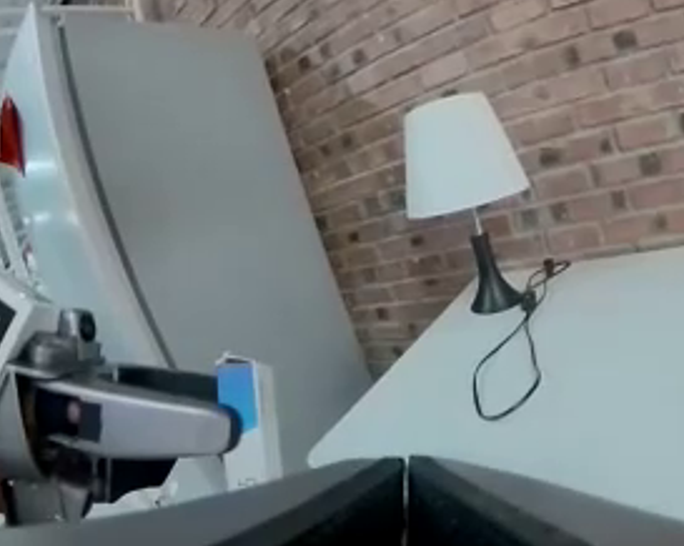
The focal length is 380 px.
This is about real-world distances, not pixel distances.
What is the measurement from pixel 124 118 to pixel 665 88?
0.997 metres

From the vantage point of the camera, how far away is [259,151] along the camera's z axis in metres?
0.909

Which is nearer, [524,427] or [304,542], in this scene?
[304,542]

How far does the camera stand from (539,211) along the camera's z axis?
0.717 meters

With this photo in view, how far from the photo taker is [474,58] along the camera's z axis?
0.692 m

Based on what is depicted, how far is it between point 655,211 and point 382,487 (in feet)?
2.544

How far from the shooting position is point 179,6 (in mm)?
1181

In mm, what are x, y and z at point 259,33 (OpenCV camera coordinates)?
(-259, -686, 1010)

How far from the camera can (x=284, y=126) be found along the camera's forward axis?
41.99 inches

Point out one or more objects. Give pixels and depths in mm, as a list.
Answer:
- box (241, 406): 189 mm

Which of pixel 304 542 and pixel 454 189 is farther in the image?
pixel 454 189

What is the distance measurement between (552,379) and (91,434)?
42.8cm

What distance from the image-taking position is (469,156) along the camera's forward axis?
0.528 metres

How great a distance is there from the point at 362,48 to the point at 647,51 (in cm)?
62.2

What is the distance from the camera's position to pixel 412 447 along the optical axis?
1.249ft

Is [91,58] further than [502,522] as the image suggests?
Yes

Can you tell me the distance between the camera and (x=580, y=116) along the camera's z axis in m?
0.605

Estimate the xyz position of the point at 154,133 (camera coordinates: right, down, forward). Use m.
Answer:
(-0.373, -0.268, 0.708)
